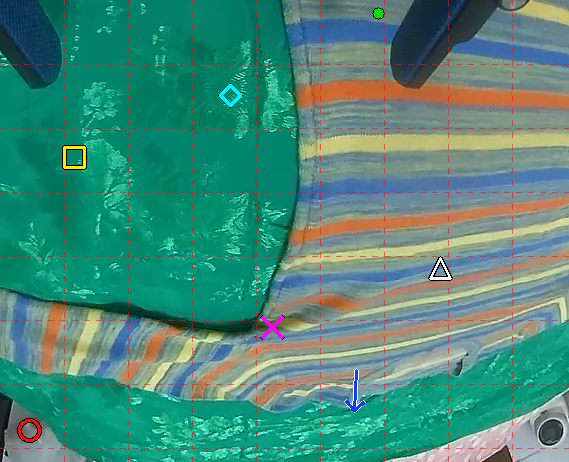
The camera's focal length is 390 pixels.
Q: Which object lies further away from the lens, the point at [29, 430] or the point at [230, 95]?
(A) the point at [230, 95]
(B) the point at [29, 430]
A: (B)
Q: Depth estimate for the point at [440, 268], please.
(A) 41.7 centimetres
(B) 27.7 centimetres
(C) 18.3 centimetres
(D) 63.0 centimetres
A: (B)
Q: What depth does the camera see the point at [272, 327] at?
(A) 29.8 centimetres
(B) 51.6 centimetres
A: (A)
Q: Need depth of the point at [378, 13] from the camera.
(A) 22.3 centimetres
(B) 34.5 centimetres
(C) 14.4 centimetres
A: (C)
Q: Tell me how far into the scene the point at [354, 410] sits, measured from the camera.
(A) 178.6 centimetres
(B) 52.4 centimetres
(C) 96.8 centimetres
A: (B)
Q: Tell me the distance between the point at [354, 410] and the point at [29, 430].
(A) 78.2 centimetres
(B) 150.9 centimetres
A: (B)
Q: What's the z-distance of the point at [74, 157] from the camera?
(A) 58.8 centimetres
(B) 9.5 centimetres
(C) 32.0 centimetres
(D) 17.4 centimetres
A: (D)
